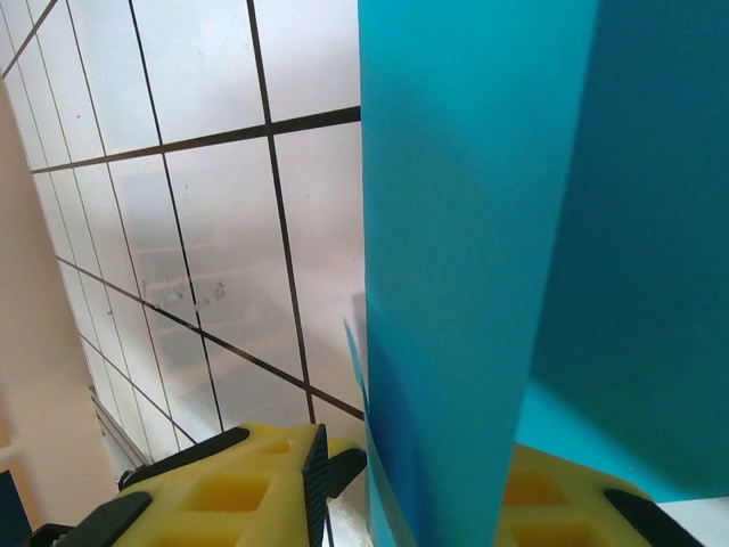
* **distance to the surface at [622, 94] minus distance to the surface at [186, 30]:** -10.3 cm
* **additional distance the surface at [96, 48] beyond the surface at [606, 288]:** 16.9 cm
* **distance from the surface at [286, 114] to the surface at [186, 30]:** 7.1 cm
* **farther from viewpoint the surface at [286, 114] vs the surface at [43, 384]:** The surface at [43, 384]
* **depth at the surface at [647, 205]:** 7.8 cm
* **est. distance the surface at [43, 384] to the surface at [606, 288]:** 69.5 cm
